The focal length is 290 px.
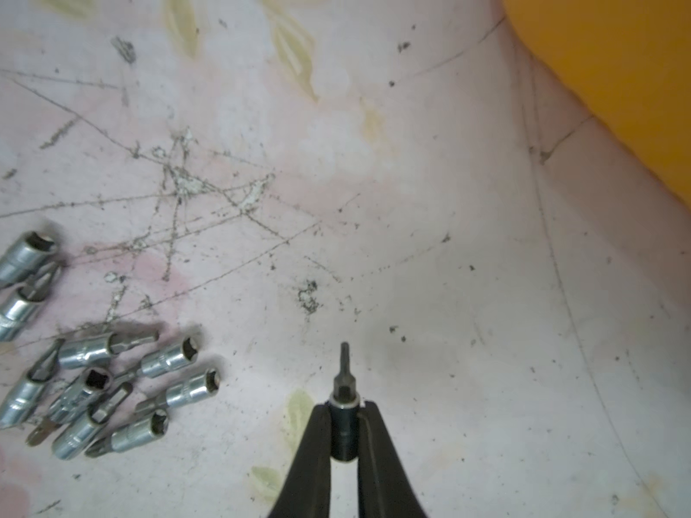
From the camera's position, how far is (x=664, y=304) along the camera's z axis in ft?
0.44

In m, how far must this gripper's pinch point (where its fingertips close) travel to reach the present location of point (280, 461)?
0.06

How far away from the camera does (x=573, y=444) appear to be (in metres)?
0.14

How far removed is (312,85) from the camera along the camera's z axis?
11.1 centimetres

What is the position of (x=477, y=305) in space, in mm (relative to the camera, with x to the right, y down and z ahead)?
(58, 19, 128)

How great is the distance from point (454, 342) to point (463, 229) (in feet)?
0.15

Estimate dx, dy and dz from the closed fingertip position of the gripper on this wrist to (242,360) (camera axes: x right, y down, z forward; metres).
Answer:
(-0.043, -0.009, 0.027)

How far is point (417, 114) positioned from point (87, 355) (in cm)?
15.4

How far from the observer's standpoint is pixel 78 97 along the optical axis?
10.5 cm

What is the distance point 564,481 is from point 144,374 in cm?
19.6

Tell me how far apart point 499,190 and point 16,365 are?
0.688 ft

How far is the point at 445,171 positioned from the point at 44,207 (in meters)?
0.16

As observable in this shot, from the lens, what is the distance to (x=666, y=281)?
0.13m

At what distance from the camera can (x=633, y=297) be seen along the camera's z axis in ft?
0.44

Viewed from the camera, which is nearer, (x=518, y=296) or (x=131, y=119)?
(x=131, y=119)

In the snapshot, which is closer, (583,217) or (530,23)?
(530,23)

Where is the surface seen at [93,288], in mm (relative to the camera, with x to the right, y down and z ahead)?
(-101, 11, 115)

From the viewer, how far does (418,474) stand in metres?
0.14

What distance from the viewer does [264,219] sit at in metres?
0.12

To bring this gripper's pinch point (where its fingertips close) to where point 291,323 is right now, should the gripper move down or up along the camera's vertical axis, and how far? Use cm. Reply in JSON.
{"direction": "up", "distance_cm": 2.4}

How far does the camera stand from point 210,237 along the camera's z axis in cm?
11.6

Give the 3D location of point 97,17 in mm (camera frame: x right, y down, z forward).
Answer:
(-90, -82, 102)

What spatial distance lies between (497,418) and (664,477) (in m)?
0.09

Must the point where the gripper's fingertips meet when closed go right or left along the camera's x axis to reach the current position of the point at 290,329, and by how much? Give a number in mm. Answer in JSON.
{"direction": "left", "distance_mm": 23}
